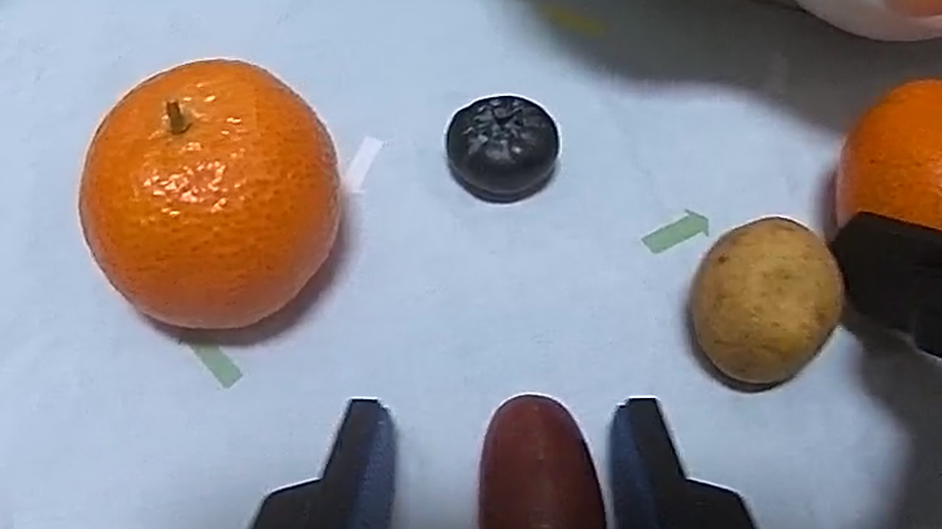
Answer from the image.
Which of the dark round fruit at pixel [498, 143] or the red oblong fruit at pixel [543, 501] has the larger y coordinate if y increases upward in the image?
[A] the red oblong fruit [B] the dark round fruit
[B] the dark round fruit
Using only one horizontal arrow key, which one, left or right, walks a crosshair from the small tan fruit at pixel [766, 296] onto the red oblong fruit at pixel [543, 501]?
[A] right [B] left
[B] left
If the camera were pointing due north, would the small tan fruit at pixel [766, 296] be east or west of the red oblong fruit at pixel [543, 501]?
[A] east [B] west
[A] east
If the photo is revealed on screen with an upward wipe, which of the small tan fruit at pixel [766, 296] or the red oblong fruit at pixel [543, 501] shows up first?
[A] the red oblong fruit [B] the small tan fruit
[A] the red oblong fruit
